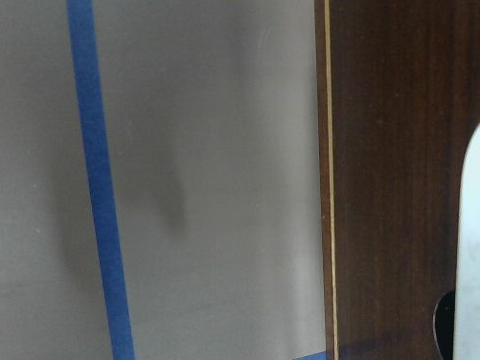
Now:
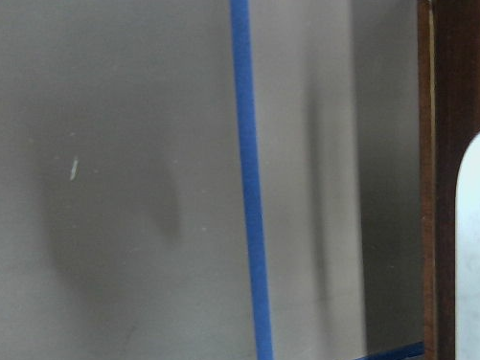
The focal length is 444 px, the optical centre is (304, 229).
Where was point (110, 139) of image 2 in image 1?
out of view
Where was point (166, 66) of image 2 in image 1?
out of view
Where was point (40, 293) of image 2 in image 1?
out of view
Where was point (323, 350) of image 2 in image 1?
out of view
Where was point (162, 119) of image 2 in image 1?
out of view
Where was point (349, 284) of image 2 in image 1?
[232, 292]
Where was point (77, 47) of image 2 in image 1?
out of view
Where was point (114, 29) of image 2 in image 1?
out of view
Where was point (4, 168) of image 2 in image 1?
out of view
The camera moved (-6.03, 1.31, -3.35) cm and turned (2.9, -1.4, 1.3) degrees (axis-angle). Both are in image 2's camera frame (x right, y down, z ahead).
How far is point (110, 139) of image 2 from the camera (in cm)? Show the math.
Match in image 1: out of view, so can't triangulate
Depth by eye ≈ 20.8 cm
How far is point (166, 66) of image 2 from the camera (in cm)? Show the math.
Match in image 1: out of view, so can't triangulate
Depth by eye ≈ 21.4 cm
